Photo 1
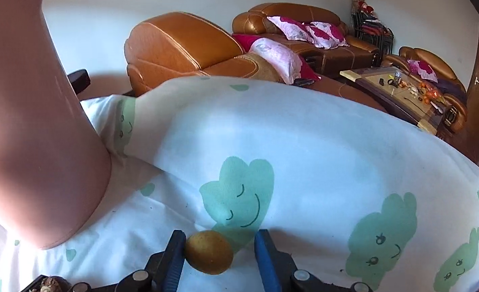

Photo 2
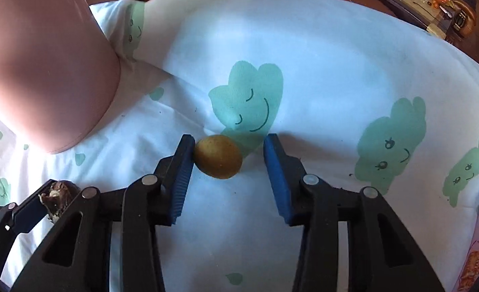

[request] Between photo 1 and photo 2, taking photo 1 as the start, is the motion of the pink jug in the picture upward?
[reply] Yes
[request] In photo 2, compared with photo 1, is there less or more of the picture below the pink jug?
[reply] More
